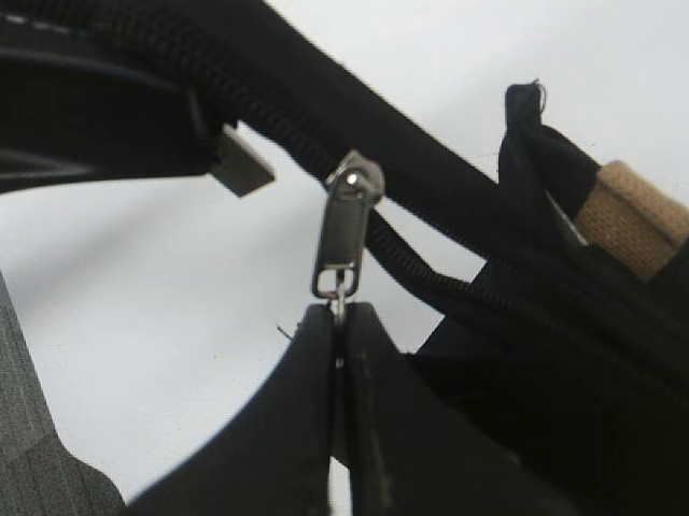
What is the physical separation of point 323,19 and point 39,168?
387 mm

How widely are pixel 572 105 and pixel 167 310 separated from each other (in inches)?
11.86

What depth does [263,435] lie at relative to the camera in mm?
71

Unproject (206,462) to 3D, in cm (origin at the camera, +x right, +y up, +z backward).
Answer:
(-1.7, -2.7, -6.4)

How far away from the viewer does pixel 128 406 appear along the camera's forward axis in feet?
1.143

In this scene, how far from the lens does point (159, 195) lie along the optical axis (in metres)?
0.418

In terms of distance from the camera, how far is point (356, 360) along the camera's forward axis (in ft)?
0.305

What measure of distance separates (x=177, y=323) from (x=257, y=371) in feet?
0.245

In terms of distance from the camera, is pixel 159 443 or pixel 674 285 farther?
pixel 159 443

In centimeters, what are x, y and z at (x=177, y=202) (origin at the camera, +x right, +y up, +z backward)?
(-13.1, 2.8, -40.9)

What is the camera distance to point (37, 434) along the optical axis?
1362 millimetres

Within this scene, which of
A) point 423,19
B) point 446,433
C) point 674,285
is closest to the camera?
point 446,433

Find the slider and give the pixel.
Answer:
(352, 215)

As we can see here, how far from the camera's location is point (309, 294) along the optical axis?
1.115 feet

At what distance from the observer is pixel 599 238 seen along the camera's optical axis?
0.139 metres

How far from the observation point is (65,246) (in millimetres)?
428

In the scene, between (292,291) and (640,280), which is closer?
(640,280)
